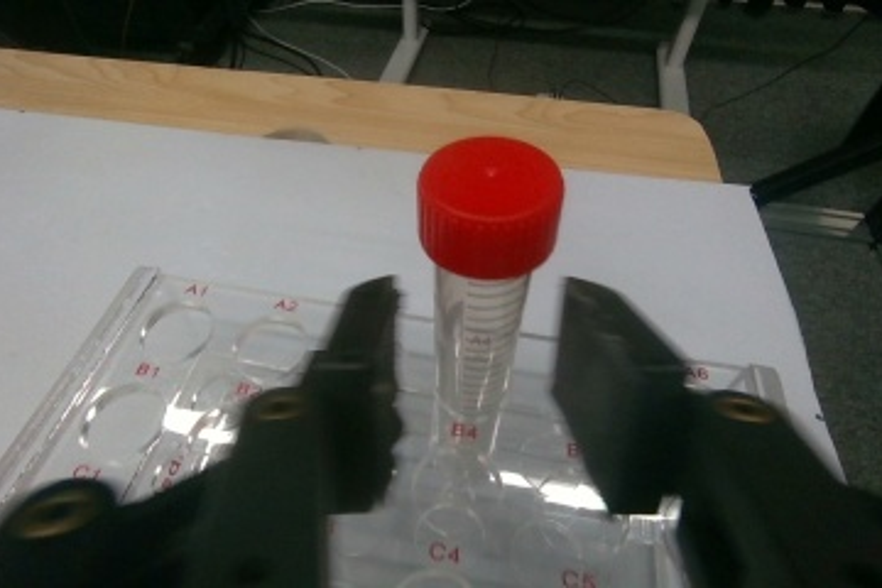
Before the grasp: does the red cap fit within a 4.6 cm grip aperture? yes
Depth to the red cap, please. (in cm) 7.3
